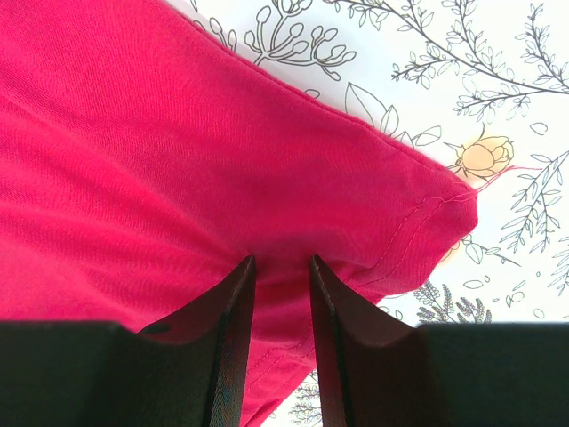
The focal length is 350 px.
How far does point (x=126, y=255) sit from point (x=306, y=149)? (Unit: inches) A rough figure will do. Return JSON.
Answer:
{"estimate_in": 3}
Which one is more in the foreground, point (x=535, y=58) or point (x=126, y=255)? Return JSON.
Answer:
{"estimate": "point (x=535, y=58)"}
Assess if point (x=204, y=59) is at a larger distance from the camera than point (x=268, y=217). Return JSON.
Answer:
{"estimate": false}
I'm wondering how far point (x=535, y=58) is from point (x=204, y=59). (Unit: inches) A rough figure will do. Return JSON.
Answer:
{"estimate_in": 4}
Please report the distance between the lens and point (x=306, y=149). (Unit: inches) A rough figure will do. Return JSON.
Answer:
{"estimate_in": 5}
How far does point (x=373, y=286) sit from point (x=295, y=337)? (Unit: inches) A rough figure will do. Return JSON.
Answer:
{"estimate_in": 2}
